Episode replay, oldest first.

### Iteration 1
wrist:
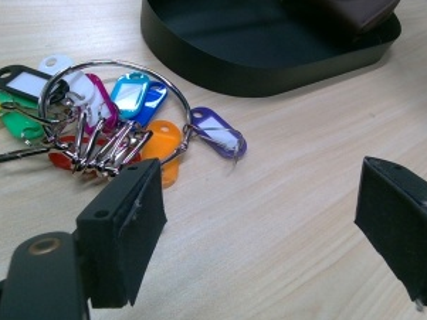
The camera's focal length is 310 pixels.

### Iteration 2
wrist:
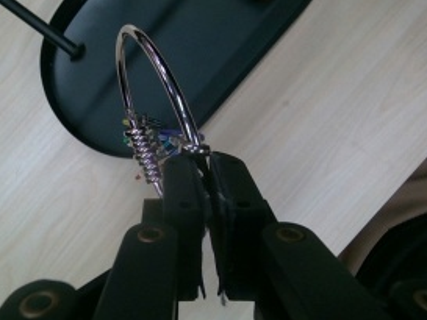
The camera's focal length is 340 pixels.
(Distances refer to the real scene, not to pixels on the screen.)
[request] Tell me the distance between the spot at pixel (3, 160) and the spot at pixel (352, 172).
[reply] 0.339 m
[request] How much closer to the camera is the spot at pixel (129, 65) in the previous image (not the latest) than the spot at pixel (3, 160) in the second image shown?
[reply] 0.068 m
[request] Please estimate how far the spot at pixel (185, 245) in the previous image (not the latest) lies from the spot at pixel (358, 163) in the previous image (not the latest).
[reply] 0.146 m
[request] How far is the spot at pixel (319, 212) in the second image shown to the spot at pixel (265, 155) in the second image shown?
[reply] 0.085 m
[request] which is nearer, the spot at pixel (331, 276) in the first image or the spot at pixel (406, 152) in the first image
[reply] the spot at pixel (331, 276) in the first image
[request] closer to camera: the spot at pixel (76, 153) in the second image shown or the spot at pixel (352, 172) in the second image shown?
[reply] the spot at pixel (76, 153) in the second image shown
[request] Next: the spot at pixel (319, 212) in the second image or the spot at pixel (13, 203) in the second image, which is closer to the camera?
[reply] the spot at pixel (13, 203) in the second image
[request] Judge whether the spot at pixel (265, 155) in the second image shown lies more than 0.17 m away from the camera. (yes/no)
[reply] yes
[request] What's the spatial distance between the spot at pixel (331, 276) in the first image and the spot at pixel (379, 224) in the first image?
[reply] 0.097 m
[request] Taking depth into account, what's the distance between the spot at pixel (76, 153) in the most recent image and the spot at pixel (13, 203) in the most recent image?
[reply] 0.076 m
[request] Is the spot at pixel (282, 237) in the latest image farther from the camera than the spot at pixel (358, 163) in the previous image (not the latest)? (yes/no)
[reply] no
